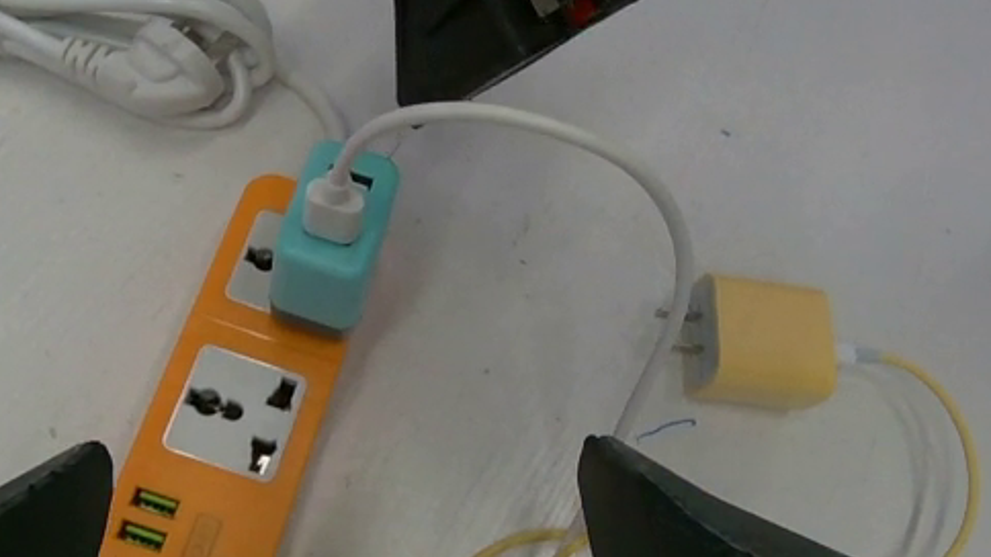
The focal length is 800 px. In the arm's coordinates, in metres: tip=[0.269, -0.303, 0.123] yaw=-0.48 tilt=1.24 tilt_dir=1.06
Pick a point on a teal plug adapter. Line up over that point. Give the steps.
Teal plug adapter: at (322, 279)
Going straight down, the gripper lands at: (330, 539)
Error right in the image ~ -0.005 m
Error up in the image ~ 0.060 m
Image right, in the arm's axes = (cos(yaw), sin(yaw)) = (cos(-0.48), sin(-0.48)) = (0.887, -0.462)
Image up, in the arm's axes = (-sin(yaw), cos(yaw)) = (0.462, 0.887)
Move = error right * image right + error up * image up = -0.005 * (0.887, -0.462) + 0.060 * (0.462, 0.887) = (0.023, 0.056) m
Goal = tip + move = (0.269, -0.303) + (0.023, 0.056) = (0.292, -0.247) m
Length of the move = sqrt(0.023**2 + 0.056**2) = 0.061 m
Lined up to begin with (within 0.02 m)? 0.061 >= 0.02, so no
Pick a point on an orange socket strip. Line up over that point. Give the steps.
Orange socket strip: at (203, 494)
Going straight down, the gripper lands at: (330, 539)
Error right in the image ~ -0.037 m
Error up in the image ~ 0.008 m
Image right, in the arm's axes = (cos(yaw), sin(yaw)) = (cos(-0.48), sin(-0.48)) = (0.887, -0.462)
Image up, in the arm's axes = (-sin(yaw), cos(yaw)) = (0.462, 0.887)
Move = error right * image right + error up * image up = -0.037 * (0.887, -0.462) + 0.008 * (0.462, 0.887) = (-0.029, 0.024) m
Goal = tip + move = (0.269, -0.303) + (-0.029, 0.024) = (0.240, -0.279) m
Length of the move = sqrt((-0.029)**2 + 0.024**2) = 0.038 m
Lined up to begin with (within 0.02 m)? 0.038 >= 0.02, so no
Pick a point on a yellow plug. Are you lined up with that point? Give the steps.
Yellow plug: at (758, 336)
Going straight down, the gripper lands at: (330, 539)
Error right in the image ~ 0.143 m
Error up in the image ~ 0.065 m
Image right, in the arm's axes = (cos(yaw), sin(yaw)) = (cos(-0.48), sin(-0.48)) = (0.887, -0.462)
Image up, in the arm's axes = (-sin(yaw), cos(yaw)) = (0.462, 0.887)
Move = error right * image right + error up * image up = 0.143 * (0.887, -0.462) + 0.065 * (0.462, 0.887) = (0.157, -0.008) m
Goal = tip + move = (0.269, -0.303) + (0.157, -0.008) = (0.426, -0.311) m
Length of the move = sqrt(0.157**2 + (-0.008)**2) = 0.157 m
Lined up (within 0.02 m)? 0.157 >= 0.02, so no
